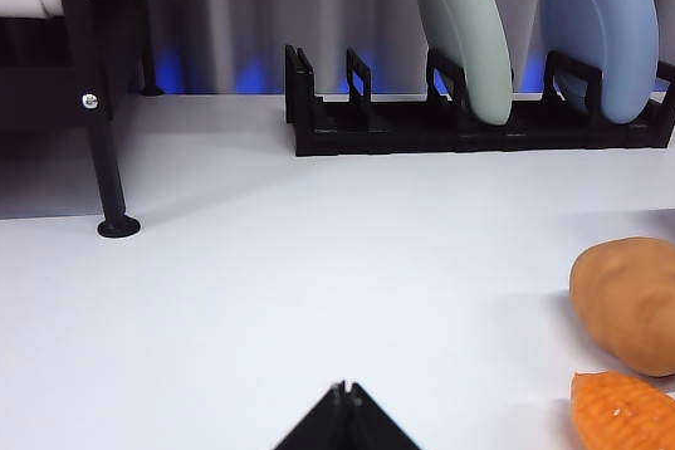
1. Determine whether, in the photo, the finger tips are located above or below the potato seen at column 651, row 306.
Below.
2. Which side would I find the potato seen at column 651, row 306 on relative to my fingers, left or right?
Right.
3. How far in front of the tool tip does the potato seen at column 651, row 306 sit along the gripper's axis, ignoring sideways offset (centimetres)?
12.9 cm.
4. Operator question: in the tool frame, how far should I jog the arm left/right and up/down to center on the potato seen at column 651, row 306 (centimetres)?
Right: 14.0 cm; down: 2.9 cm.
